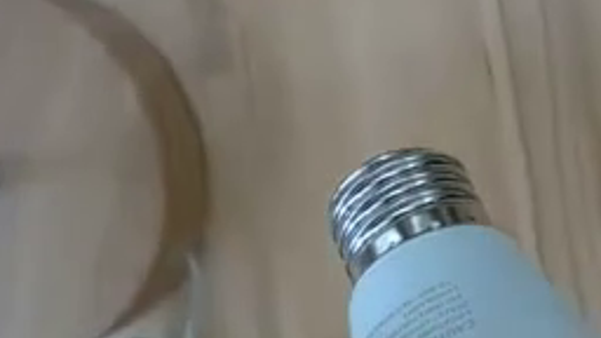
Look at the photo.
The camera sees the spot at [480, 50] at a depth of 271 millimetres.
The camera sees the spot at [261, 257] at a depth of 305 millimetres.
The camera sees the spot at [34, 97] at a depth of 287 millimetres.
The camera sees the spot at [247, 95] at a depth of 300 millimetres.
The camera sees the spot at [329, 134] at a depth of 292 millimetres.
